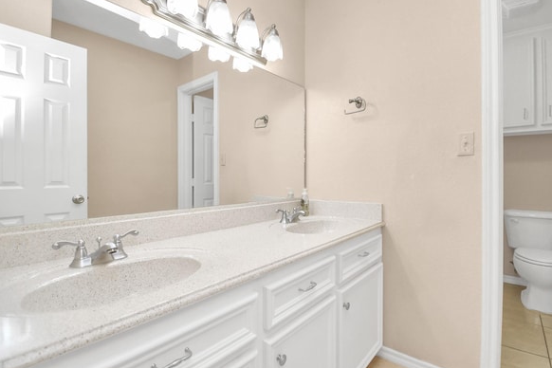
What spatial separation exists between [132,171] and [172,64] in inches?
19.7

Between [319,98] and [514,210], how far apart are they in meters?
2.28

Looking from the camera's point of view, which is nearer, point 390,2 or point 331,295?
point 331,295

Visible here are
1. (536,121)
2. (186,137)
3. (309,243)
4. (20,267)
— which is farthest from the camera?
(536,121)

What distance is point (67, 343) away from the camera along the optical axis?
47cm

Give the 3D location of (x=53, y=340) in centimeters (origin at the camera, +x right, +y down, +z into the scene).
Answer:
(-36, 25, 47)

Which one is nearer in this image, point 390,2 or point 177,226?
point 177,226

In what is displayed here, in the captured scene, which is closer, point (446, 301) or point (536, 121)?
point (446, 301)

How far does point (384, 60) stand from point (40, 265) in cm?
183

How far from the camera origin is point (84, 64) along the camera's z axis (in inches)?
38.5

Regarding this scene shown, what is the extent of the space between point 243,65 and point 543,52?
8.86 feet

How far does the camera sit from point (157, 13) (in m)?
1.14

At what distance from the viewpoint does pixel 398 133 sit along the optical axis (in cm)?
156

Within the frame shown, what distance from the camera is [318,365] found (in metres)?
1.09

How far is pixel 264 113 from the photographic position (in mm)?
1764

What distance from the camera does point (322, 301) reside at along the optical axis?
1.11 m

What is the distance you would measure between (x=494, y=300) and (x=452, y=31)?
4.43 ft

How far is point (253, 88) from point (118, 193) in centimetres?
97

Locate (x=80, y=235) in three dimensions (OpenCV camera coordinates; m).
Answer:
(-0.65, 0.17, 0.95)

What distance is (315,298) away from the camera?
106 cm

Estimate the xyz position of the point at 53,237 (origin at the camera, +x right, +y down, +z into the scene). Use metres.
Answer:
(-0.70, 0.17, 0.90)

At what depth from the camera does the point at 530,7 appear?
6.68ft

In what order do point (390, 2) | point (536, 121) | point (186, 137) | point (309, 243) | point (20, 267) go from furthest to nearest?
1. point (536, 121)
2. point (390, 2)
3. point (186, 137)
4. point (309, 243)
5. point (20, 267)
